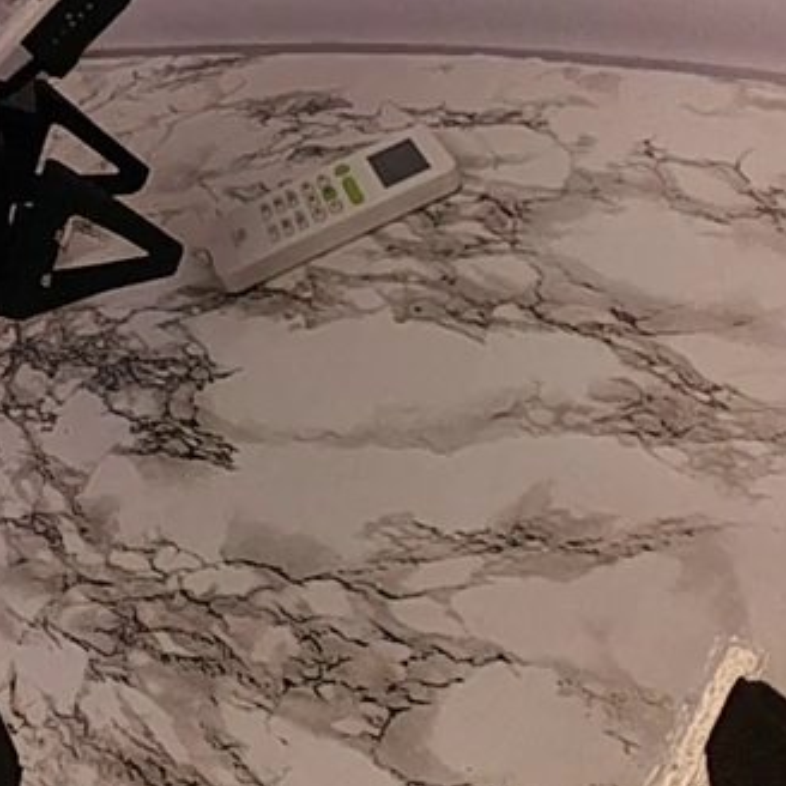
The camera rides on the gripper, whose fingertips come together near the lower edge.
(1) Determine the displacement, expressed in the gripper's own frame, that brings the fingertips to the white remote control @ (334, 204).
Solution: Left 1.0 centimetres, down 4.2 centimetres and forward 35.6 centimetres
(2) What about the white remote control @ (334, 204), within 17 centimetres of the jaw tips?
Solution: No
